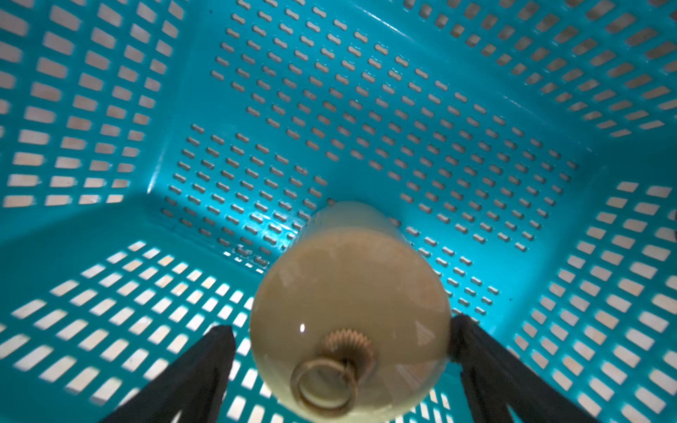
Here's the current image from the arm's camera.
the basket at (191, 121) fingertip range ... 17 cm.
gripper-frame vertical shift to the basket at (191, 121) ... Up by 7 cm.
